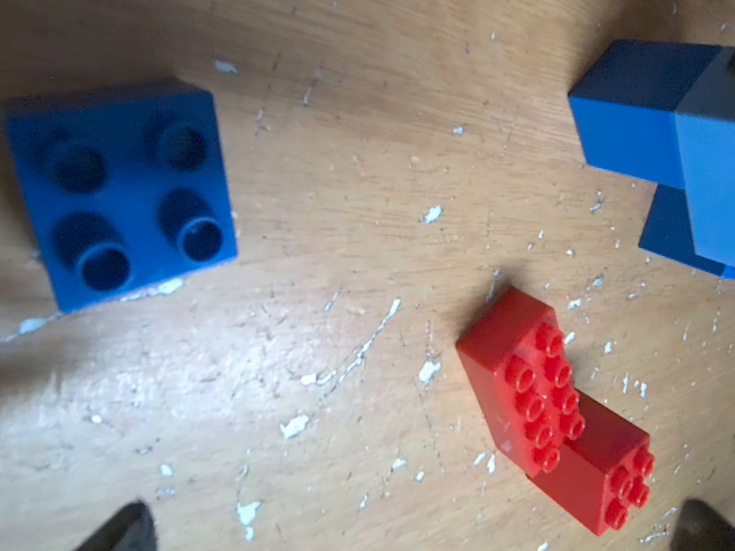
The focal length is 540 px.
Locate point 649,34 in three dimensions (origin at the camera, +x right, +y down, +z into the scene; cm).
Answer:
(11.3, -9.1, 20.3)

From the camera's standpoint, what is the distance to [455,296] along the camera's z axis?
7.42 inches

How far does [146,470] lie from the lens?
14.2cm

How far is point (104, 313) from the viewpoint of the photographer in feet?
0.402

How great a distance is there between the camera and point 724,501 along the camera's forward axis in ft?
1.637

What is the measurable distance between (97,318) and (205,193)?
40mm

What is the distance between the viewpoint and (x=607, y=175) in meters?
0.218

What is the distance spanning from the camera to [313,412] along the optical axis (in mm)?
168

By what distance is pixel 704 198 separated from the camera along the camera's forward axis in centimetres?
17.3

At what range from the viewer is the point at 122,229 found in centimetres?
9.7

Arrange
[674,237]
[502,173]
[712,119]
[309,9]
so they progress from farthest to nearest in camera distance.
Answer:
[674,237] > [502,173] > [712,119] > [309,9]

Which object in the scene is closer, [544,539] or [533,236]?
[533,236]

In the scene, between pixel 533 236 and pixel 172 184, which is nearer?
pixel 172 184

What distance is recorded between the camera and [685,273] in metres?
0.296

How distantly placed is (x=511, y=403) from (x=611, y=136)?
96mm

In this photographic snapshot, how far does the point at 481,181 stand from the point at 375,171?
4.4 cm

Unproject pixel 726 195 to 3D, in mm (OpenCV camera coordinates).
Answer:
(115, -24, 165)

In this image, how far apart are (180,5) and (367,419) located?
5.01 inches

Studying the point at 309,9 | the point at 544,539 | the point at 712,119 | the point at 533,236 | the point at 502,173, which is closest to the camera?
the point at 309,9

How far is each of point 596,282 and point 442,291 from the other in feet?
0.324

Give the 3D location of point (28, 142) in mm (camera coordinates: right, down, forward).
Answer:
(-52, -20, 86)

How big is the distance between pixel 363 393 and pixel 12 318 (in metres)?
0.099

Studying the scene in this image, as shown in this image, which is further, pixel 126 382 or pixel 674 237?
pixel 674 237
